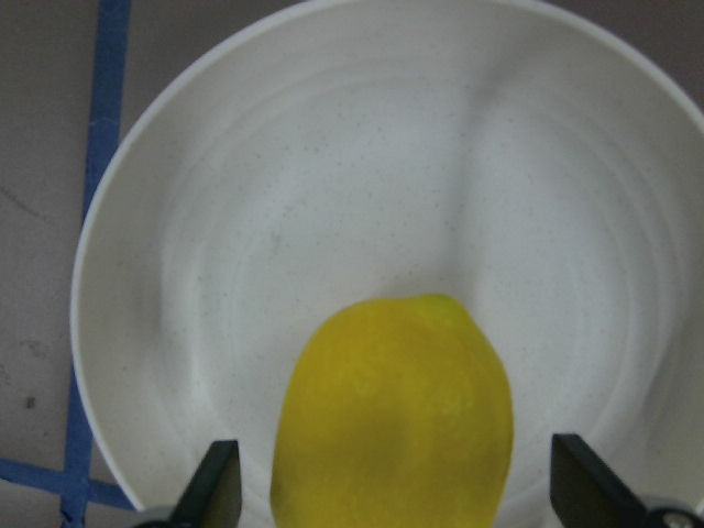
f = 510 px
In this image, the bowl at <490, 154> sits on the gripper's right.
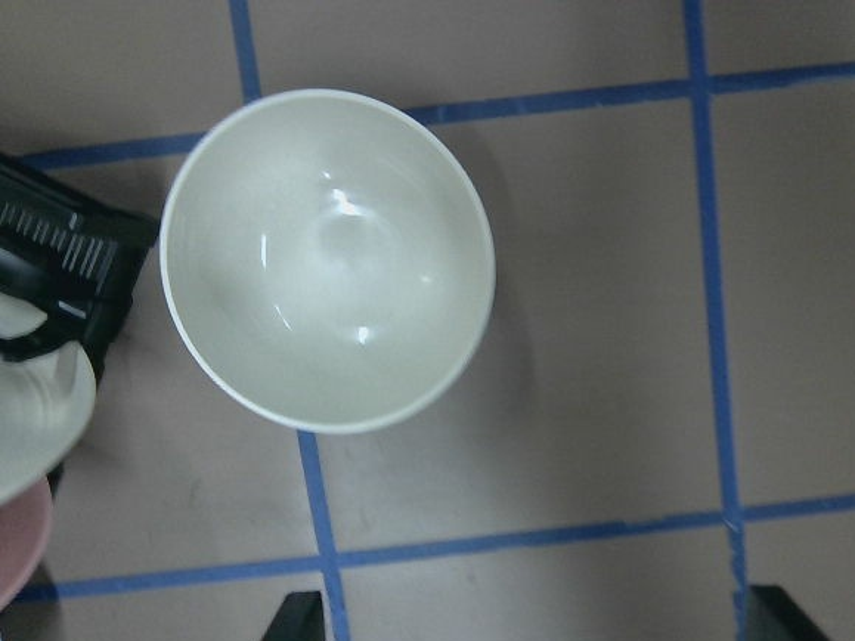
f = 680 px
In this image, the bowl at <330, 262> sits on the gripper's left.
